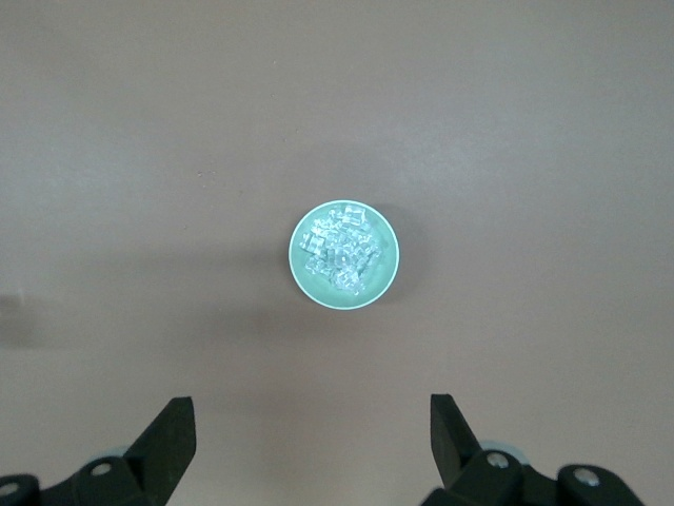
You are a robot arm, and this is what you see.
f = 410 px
| the bowl located at (385,276) to the spot at pixel (533,229) straight line | 20.3 cm |
| 3D dist the spot at pixel (66,208) to the spot at pixel (395,228) | 46.1 cm |
| the bowl located at (385,276) z-depth | 50.7 cm |
